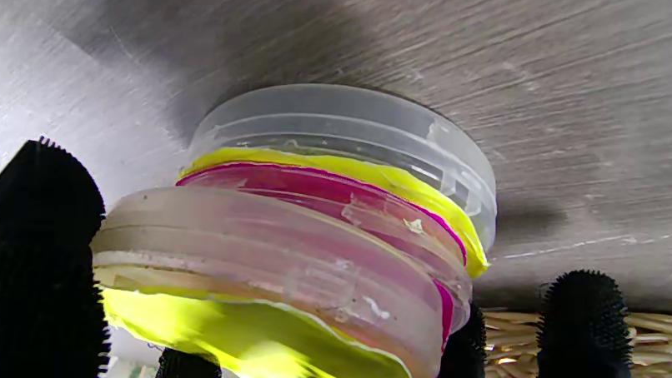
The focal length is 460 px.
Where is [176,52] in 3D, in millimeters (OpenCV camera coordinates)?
(-37, -31, 101)

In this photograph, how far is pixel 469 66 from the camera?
9.3cm

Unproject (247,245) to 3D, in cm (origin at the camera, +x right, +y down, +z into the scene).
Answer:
(-1.5, 1.0, 7.6)

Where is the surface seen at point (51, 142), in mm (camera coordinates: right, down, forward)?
(-100, -16, 150)

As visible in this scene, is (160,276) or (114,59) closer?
(160,276)

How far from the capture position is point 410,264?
0.09 meters

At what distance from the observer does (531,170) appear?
0.398 feet

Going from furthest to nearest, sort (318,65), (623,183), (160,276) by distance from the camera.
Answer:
(623,183)
(318,65)
(160,276)

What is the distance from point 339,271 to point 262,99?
45mm

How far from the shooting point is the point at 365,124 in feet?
0.31

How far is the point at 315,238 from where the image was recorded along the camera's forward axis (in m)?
0.08

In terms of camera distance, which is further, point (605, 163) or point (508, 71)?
point (605, 163)

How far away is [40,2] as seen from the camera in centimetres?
9.3

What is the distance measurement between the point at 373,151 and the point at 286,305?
37 millimetres

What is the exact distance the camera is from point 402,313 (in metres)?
0.08

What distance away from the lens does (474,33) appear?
0.283ft

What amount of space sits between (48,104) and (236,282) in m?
0.10

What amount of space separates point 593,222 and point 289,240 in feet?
0.34

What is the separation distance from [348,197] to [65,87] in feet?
0.29

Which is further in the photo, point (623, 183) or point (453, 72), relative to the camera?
point (623, 183)

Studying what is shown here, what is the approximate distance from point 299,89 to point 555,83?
0.05 metres

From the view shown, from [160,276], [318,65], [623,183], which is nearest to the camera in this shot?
[160,276]

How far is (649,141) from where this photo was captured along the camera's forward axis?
106 mm
